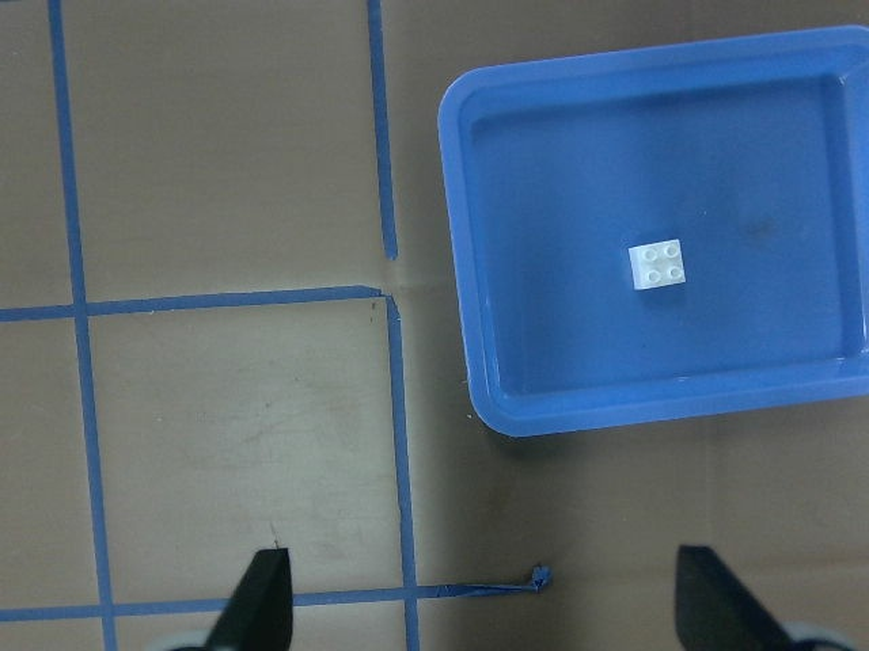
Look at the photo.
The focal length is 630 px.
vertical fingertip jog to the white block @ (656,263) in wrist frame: 7.2 centimeters up
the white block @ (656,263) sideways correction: 14.8 centimeters to the right
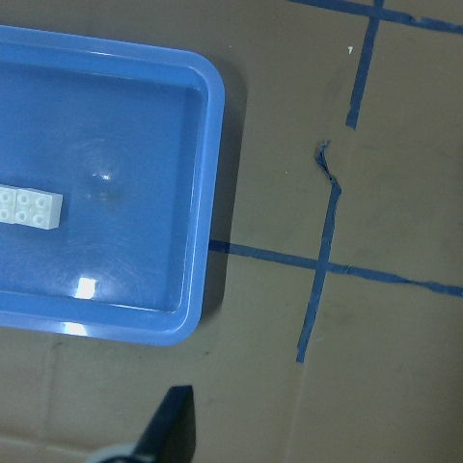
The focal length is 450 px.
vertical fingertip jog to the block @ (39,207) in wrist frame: 5.7 centimeters up
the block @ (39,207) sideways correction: 24.8 centimeters to the left
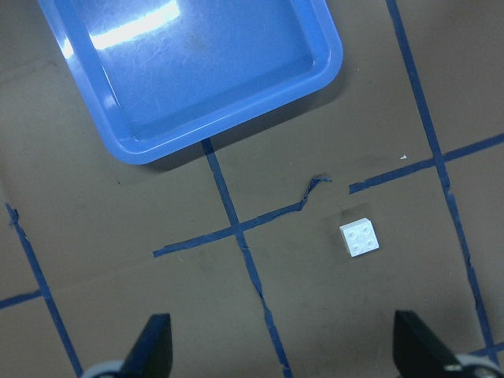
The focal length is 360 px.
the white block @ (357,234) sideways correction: 10.3 centimeters to the right
